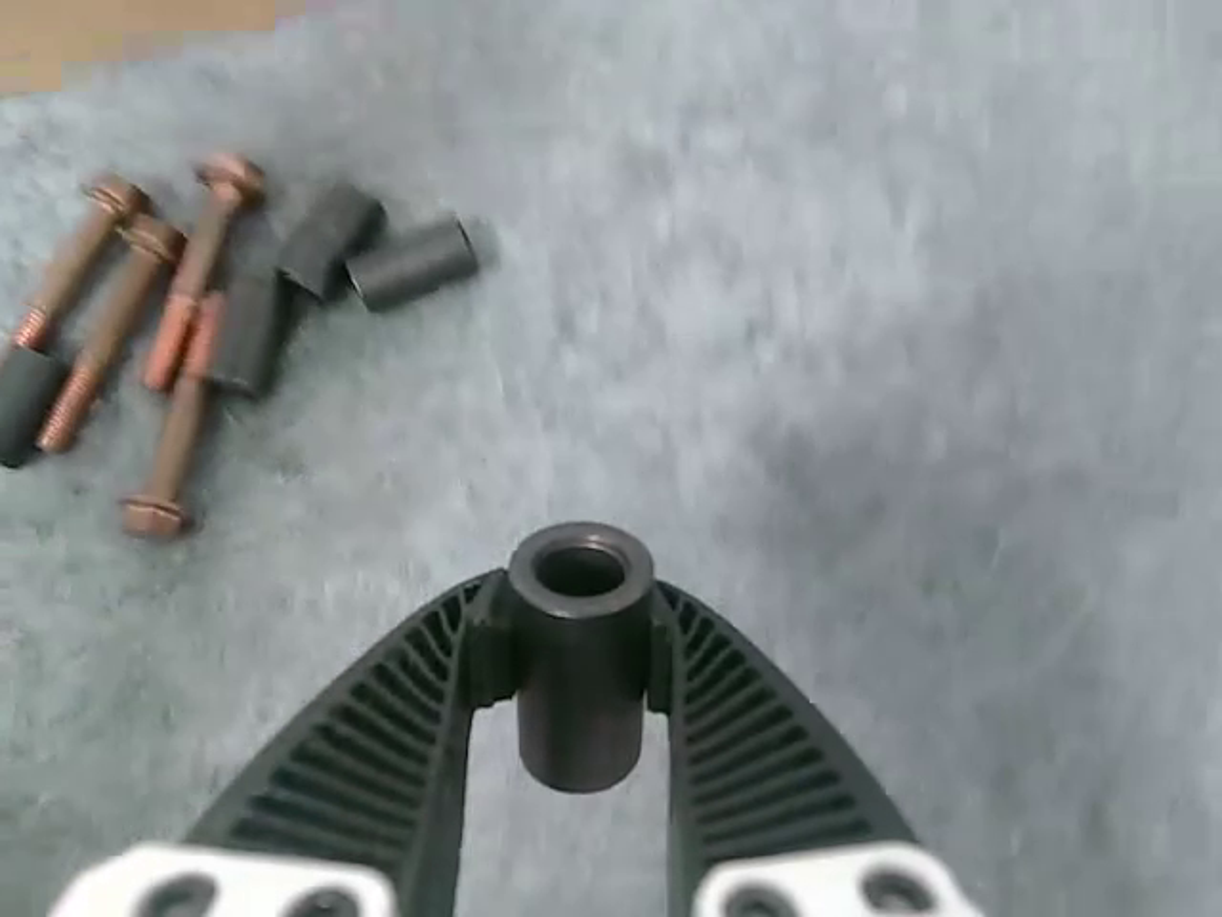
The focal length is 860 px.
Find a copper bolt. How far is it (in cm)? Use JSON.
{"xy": [235, 182], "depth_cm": 25.9}
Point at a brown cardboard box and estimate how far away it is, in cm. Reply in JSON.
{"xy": [52, 39], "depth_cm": 27.9}
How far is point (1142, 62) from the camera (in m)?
0.25
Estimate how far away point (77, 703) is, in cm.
23.4
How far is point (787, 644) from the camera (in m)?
0.22
